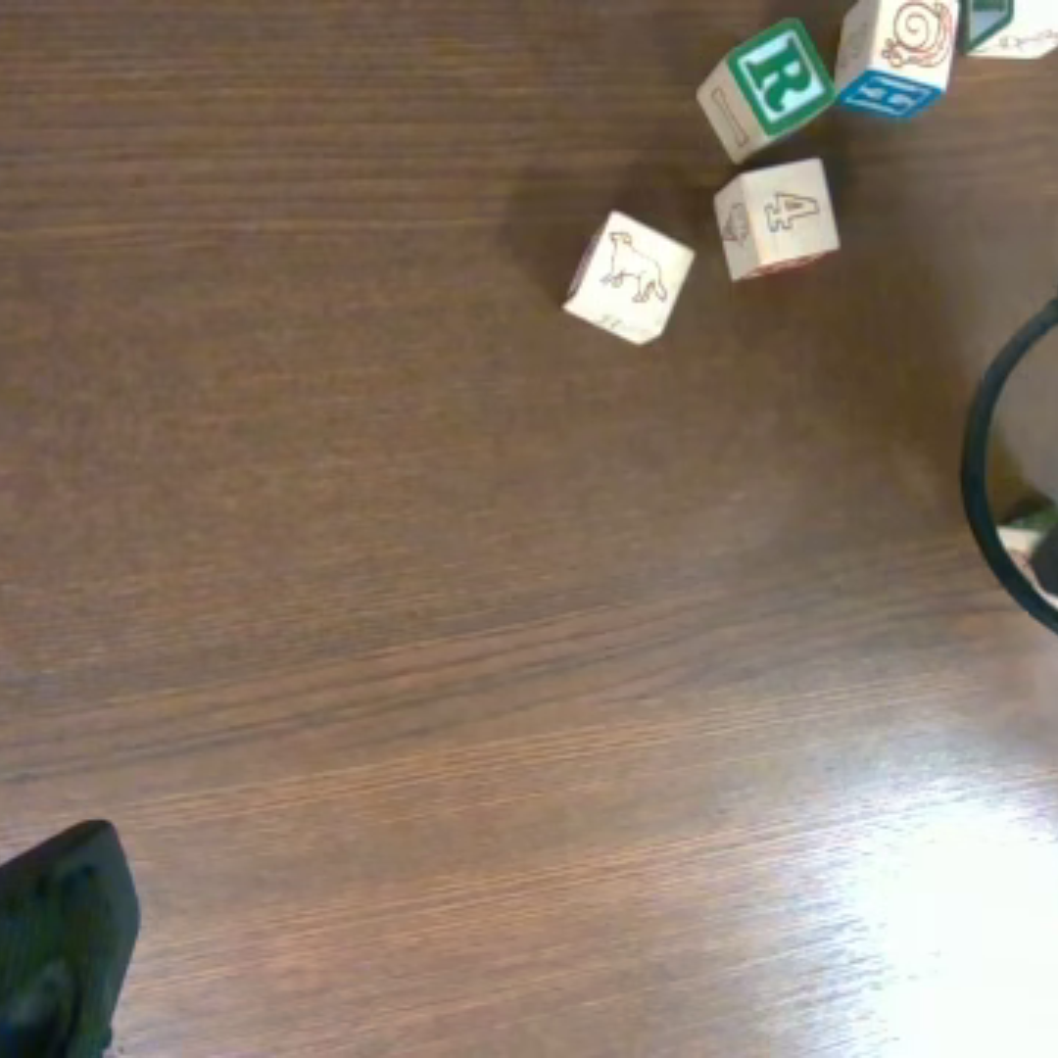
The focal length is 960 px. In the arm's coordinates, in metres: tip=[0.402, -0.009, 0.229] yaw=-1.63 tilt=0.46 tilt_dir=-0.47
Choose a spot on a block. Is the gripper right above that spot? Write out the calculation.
Block: at (765, 92)
Going straight down, the gripper lands at: (470, 601)
Offset right in the image ≈ 0.091 m
Offset up in the image ≈ 0.169 m
Image right, in the arm's axes = (cos(yaw), sin(yaw)) = (cos(-1.63), sin(-1.63)) = (-0.059, -0.998)
Image up, in the arm's axes = (-sin(yaw), cos(yaw)) = (0.998, -0.059)
Move = offset right × image right + offset up × image up = 0.091 × (-0.059, -0.998) + 0.169 × (0.998, -0.059) = (0.163, -0.101) m
Goal = tip + move = (0.402, -0.009) + (0.163, -0.101) = (0.565, -0.110) m
Length of the move = √(0.163² + (-0.101)²) = 0.192 m
Lined up (within 0.02 m)? 0.192 ≥ 0.02, so no
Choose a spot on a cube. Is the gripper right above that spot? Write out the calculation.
Cube: at (771, 204)
Going straight down, the gripper lands at: (470, 601)
Offset right in the image ≈ 0.094 m
Offset up in the image ≈ 0.133 m
Image right, in the arm's axes = (cos(yaw), sin(yaw)) = (cos(-1.63), sin(-1.63)) = (-0.059, -0.998)
Image up, in the arm's axes = (-sin(yaw), cos(yaw)) = (0.998, -0.059)
Move = offset right × image right + offset up × image up = 0.094 × (-0.059, -0.998) + 0.133 × (0.998, -0.059) = (0.127, -0.102) m
Goal = tip + move = (0.402, -0.009) + (0.127, -0.102) = (0.529, -0.111) m
Length of the move = √(0.127² + (-0.102)²) = 0.163 m
Lined up (within 0.02 m)? 0.163 ≥ 0.02, so no
